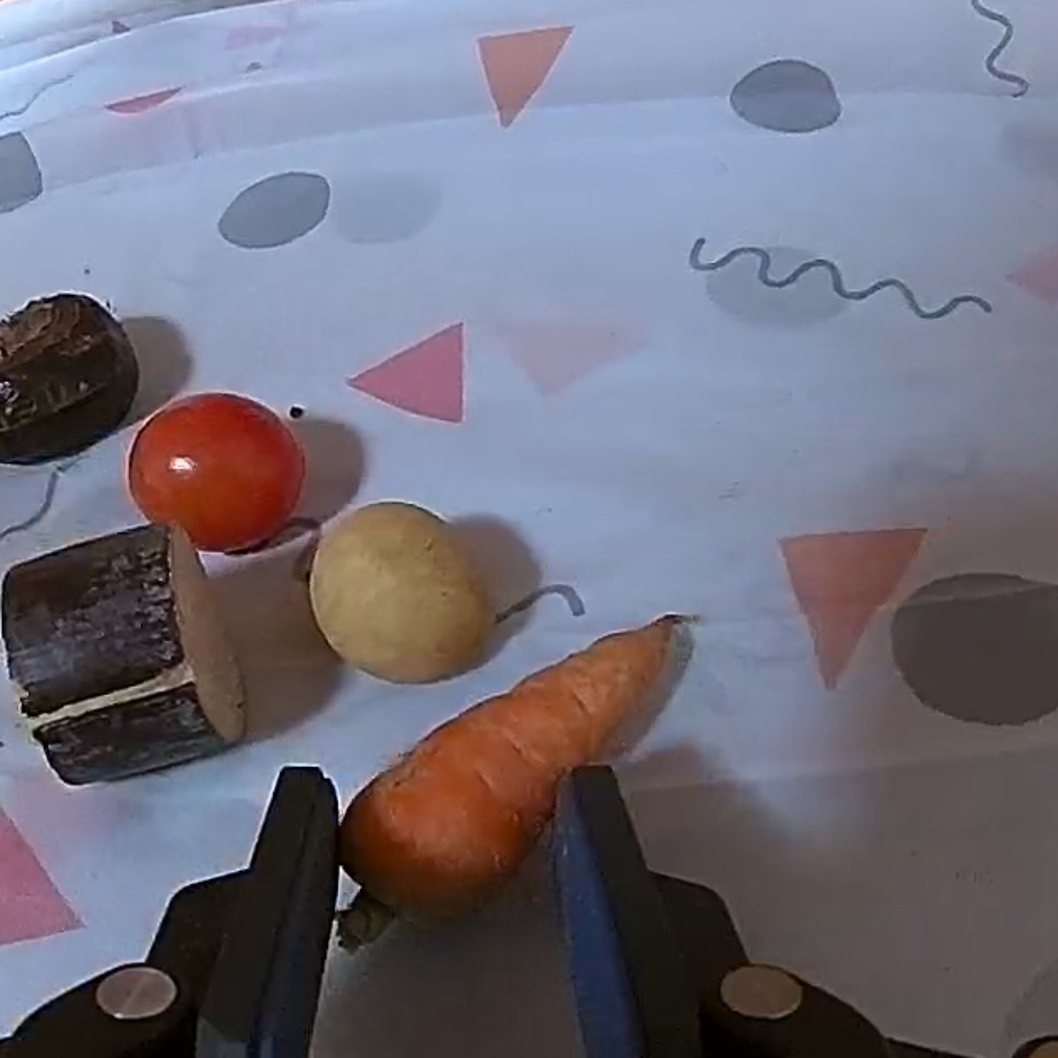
- To wedge a folded napkin into the gap between the red tomato at (218, 466) and the orange carrot, which side of the orange carrot should it go against, from the camera's view: left or right?
[a] right
[b] left
- b
- In image coordinates where y increases downward, which object has the bigger y value: the red tomato at (218, 466) or the orange carrot?
[a] the red tomato
[b] the orange carrot
- b
- If the image were displayed upside down on a monitor, which of the red tomato at (218, 466) or the orange carrot would a viewer see further down the screen?
[a] the orange carrot
[b] the red tomato
- b
- In image pixels, stepping by dx = x of the orange carrot minus x of the red tomato at (218, 466) moves you which way, right or left?
[a] right
[b] left
- a
